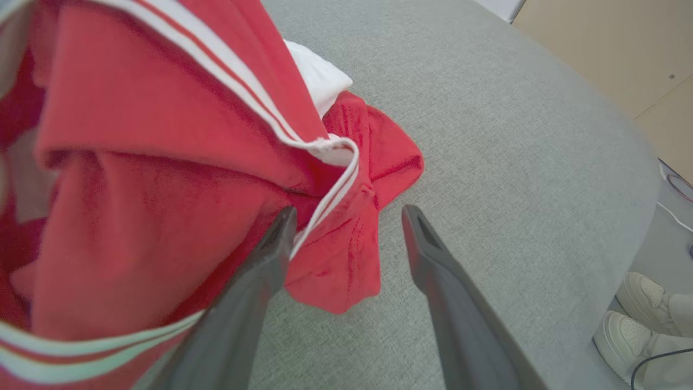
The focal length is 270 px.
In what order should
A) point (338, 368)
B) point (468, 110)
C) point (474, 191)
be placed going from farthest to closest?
point (468, 110), point (474, 191), point (338, 368)

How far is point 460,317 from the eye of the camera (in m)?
0.067

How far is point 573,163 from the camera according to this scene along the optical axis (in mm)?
255

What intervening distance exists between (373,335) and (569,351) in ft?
0.489

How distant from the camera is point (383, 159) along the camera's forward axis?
0.580 feet

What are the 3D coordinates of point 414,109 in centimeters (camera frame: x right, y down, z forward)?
(5.7, -8.3, 22.3)

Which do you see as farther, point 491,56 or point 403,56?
point 491,56

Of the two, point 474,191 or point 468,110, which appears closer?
point 474,191

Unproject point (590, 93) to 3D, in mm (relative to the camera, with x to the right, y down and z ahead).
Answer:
(317, -148, 331)

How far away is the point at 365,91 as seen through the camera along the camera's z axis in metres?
0.218

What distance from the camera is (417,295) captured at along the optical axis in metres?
0.160

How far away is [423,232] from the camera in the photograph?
0.094 m

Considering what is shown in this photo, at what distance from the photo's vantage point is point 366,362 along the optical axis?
14.0 centimetres

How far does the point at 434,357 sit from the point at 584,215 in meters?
0.202

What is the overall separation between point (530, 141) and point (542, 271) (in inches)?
4.93

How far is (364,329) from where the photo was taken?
0.145 meters

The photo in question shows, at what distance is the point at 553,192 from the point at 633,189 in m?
0.141
